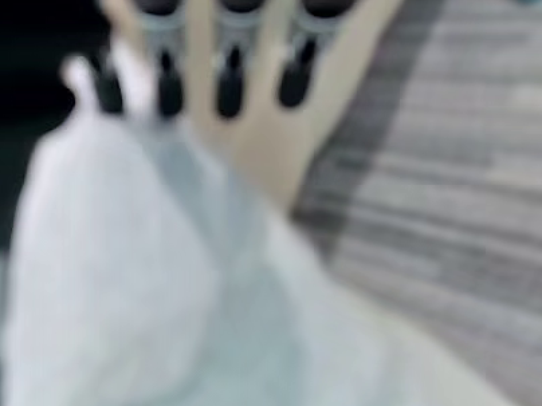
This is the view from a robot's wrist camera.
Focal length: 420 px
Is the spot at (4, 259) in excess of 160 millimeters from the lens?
nope
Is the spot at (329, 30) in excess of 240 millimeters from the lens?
nope
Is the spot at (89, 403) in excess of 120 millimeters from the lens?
yep
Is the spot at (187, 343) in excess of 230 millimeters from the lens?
nope
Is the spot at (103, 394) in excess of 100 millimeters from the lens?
yep
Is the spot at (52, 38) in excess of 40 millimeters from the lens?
yep
